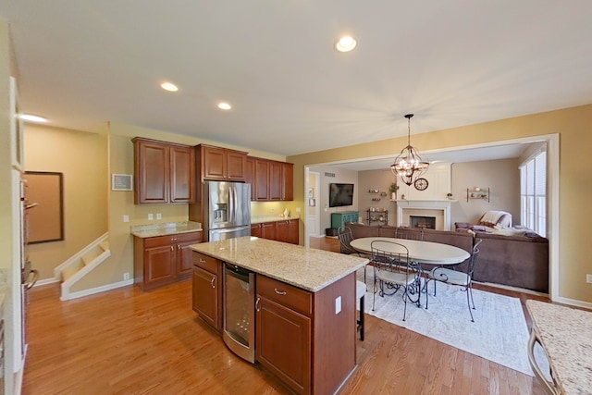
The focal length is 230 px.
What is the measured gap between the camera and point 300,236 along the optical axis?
6.17m

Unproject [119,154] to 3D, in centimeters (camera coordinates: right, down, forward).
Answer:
(-284, -69, 363)

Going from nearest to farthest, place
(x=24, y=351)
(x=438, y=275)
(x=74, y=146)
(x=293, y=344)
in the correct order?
(x=293, y=344) < (x=24, y=351) < (x=438, y=275) < (x=74, y=146)

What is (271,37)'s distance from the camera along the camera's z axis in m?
1.70

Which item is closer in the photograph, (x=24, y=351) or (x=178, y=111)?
(x=24, y=351)

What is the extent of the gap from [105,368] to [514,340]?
3864mm

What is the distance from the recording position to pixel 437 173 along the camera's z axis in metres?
7.77

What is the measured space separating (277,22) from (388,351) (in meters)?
2.94

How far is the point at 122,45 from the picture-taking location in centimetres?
179

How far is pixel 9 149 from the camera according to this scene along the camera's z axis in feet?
4.99

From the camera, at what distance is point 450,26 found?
62.1 inches

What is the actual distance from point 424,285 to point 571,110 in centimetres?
307

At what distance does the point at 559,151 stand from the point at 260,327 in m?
4.39

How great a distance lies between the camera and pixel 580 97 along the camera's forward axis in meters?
2.70

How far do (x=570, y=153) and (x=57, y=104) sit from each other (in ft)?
22.2

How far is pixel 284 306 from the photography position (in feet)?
5.39

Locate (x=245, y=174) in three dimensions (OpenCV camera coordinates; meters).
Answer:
(-1.10, -0.51, 4.93)

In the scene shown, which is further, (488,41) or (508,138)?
(508,138)

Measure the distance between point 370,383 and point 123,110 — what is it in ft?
13.8

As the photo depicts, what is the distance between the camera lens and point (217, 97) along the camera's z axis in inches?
106

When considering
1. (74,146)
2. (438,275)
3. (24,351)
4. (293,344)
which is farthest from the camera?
(74,146)

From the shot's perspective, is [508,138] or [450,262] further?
[508,138]

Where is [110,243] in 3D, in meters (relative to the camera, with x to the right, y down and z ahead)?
(-2.93, 0.73, 3.56)
